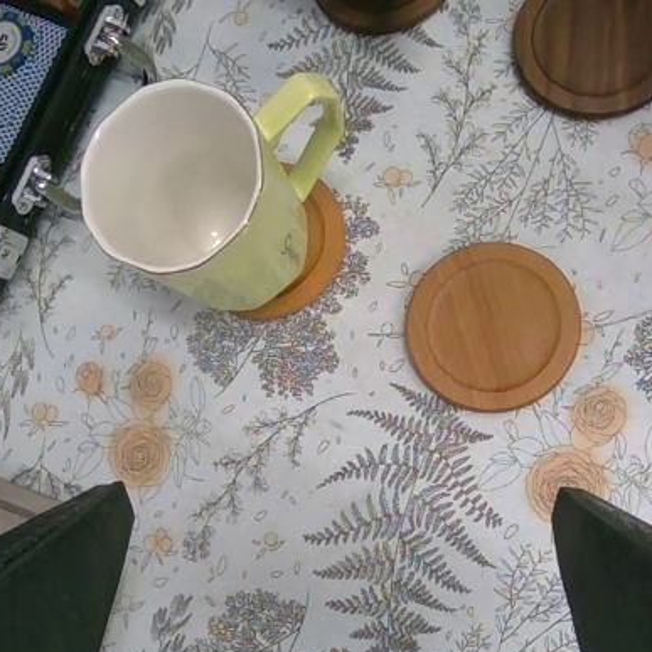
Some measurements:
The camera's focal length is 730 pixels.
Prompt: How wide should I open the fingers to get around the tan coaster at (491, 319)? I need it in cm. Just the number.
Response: 8.9

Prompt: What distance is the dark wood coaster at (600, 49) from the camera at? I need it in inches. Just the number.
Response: 14.9

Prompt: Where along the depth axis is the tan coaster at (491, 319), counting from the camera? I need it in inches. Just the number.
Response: 15.0

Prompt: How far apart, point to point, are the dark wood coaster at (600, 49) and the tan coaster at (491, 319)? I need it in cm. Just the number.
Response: 15.4

